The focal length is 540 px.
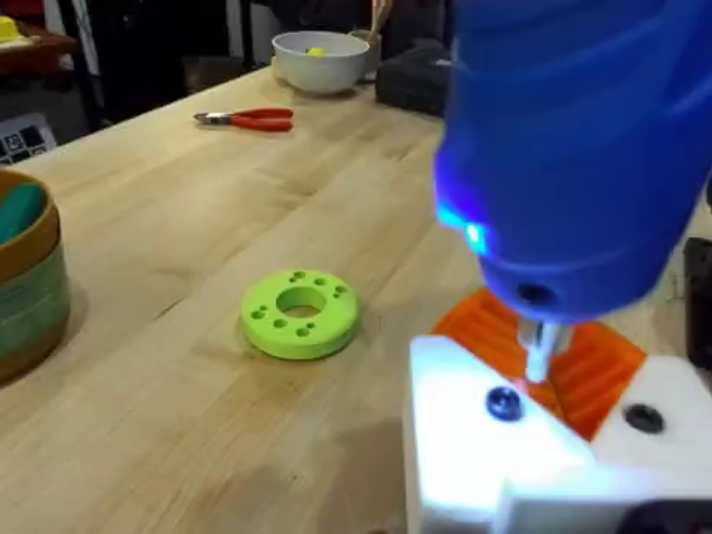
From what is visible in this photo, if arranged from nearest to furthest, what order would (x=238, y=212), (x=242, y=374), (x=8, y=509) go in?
(x=8, y=509), (x=242, y=374), (x=238, y=212)

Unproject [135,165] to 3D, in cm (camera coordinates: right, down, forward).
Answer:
(-25.2, -11.6, 63.5)

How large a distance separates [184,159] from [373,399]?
0.424 m

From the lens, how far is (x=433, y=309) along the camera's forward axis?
44.3 centimetres

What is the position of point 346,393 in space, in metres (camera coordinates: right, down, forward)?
(-0.006, 0.086, 0.365)

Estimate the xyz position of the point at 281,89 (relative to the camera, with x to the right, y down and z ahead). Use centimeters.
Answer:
(-12.0, -28.6, 88.2)

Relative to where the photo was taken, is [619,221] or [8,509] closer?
[619,221]

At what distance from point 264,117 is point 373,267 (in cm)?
37.5

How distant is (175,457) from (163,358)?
8.6cm

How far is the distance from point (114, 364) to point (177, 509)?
0.417 feet

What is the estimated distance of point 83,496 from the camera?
0.301m

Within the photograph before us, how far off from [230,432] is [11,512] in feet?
0.381

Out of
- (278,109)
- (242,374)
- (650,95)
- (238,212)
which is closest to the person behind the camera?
(650,95)

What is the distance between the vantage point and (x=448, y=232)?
54.5 cm

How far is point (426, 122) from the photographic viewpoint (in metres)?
0.799

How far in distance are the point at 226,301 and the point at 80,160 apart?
327 millimetres

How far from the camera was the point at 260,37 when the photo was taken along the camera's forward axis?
100.85 inches

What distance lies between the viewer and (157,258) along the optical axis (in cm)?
48.5

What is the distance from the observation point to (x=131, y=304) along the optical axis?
0.434 metres

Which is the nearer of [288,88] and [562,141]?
[562,141]

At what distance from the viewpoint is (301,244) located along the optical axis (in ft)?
1.688

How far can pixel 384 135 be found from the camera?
0.746 meters

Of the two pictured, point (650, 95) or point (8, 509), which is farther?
point (8, 509)
